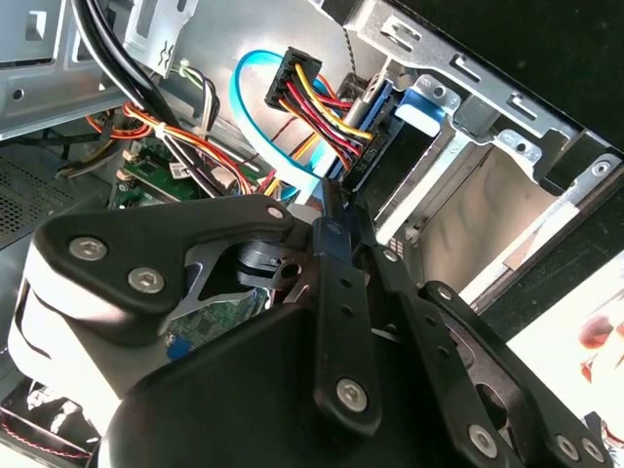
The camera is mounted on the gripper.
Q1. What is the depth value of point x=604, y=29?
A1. About 104 mm

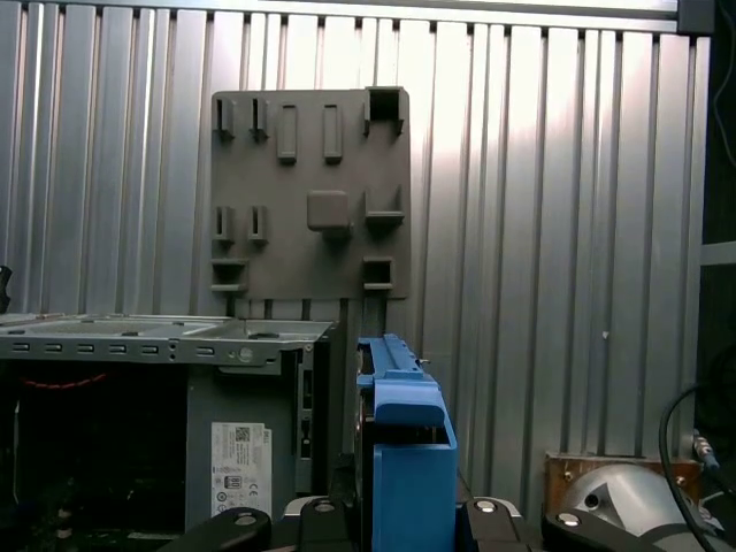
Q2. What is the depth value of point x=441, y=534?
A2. About 107 mm

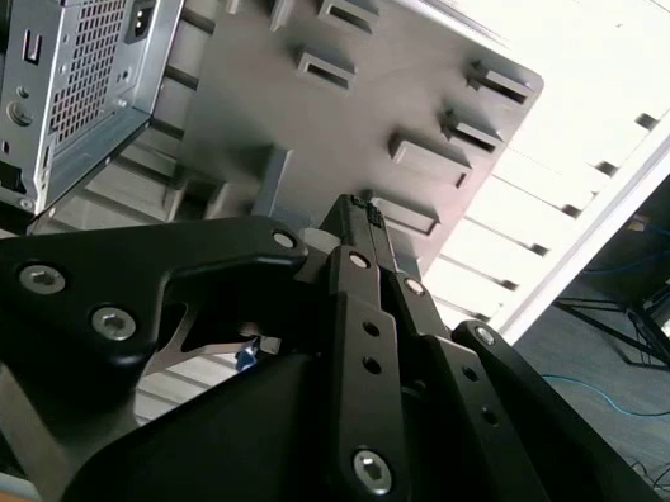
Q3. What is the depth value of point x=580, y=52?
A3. About 338 mm

